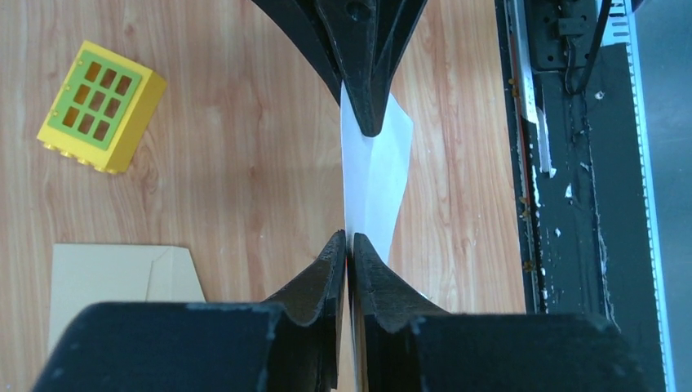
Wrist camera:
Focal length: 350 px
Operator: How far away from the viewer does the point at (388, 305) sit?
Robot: 7.6 centimeters
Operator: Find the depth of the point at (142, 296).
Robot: 33.1 centimeters
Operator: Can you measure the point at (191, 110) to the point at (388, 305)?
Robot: 33.1 centimeters
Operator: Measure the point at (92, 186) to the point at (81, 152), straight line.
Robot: 4.4 centimeters
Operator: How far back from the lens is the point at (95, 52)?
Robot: 30.6 centimeters
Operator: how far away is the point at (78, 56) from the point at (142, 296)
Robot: 22.2 centimeters
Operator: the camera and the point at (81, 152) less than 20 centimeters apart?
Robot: no
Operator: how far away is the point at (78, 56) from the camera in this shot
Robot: 30.5 centimeters
